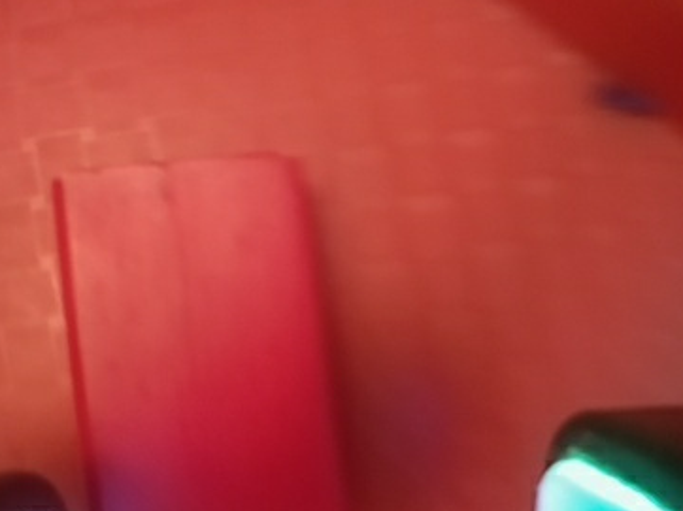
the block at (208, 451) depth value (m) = 0.074
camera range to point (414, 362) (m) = 0.088
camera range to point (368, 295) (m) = 0.089
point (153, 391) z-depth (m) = 0.074
